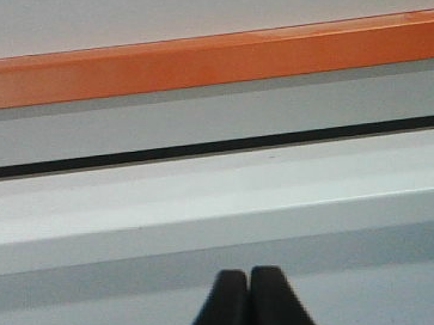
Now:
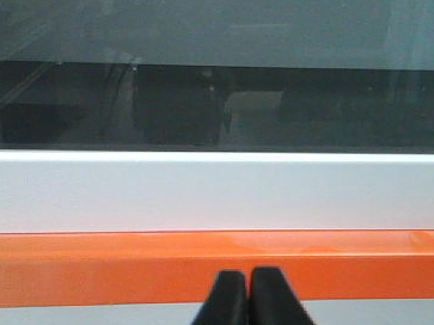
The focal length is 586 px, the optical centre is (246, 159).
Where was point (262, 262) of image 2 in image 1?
[280, 44]
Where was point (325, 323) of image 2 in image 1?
[343, 106]
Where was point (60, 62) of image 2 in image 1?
hidden
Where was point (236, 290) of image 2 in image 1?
on the gripper
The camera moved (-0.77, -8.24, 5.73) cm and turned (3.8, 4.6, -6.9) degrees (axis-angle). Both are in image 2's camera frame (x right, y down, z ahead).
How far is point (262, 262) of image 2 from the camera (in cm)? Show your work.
Same point in image 1: (280, 44)
Lens distortion: small
With the camera's turn undone = (280, 44) rotated by (-3.8, -4.6, 6.9) degrees = (244, 86)
Shift in y = 86 - 262 = -176 px
Pixels from centre = 86 - 159 = -73 px
Depth = (focal length * move down - pixels from centre * move ahead) / shift = (586 * (-8.24) - (-73) * 5.73) / (-176) = (-4828.64 - (-418.29)) / (-176) = -4410.35 / (-176) = 25.1 cm
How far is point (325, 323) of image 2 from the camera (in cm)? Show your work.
Same point in image 1: (343, 106)
Lens distortion: small
With the camera's turn undone = (343, 106) rotated by (-3.8, -4.6, 6.9) degrees = (298, 154)
Shift in y = 154 - 323 = -169 px
Pixels from centre = 154 - 159 = -5 px
Depth = (focal length * move down - pixels from centre * move ahead) / shift = (586 * (-8.24) - (-5) * 5.73) / (-169) = (-4828.64 - (-28.65)) / (-169) = -4799.99 / (-169) = 28.4 cm
